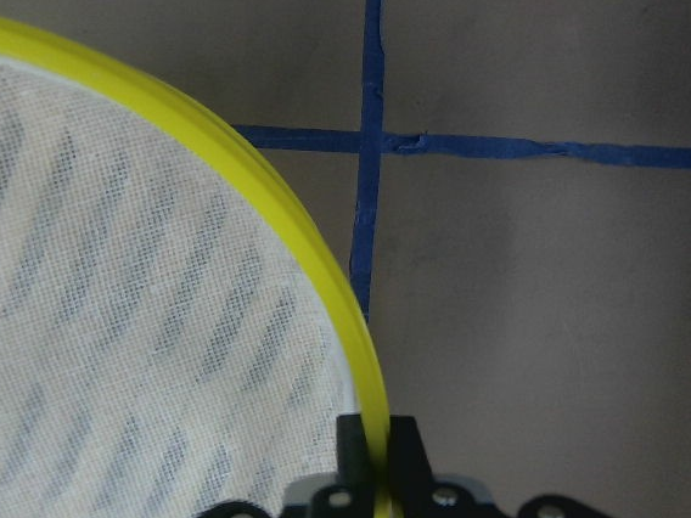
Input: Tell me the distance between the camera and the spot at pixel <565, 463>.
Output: 29.5 cm.
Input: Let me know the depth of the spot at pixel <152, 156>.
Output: 15.2 cm.
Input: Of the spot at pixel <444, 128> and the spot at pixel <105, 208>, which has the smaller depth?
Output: The spot at pixel <105, 208>.
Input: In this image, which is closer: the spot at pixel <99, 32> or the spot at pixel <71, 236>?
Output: The spot at pixel <71, 236>.
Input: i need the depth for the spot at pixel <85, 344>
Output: 17.1 cm.
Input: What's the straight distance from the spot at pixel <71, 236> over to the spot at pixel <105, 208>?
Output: 1.4 cm.
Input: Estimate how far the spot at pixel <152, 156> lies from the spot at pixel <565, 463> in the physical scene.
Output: 25.6 cm.
